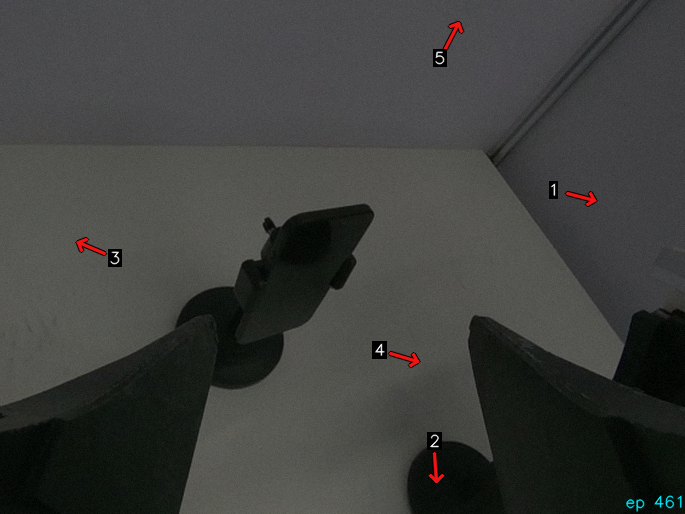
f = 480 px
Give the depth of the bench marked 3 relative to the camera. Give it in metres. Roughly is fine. Depth: 0.49 metres.
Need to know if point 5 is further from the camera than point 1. no
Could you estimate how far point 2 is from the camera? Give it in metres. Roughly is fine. Somewhere near 0.48 metres.
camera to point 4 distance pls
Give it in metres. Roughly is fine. Approximately 0.59 metres.
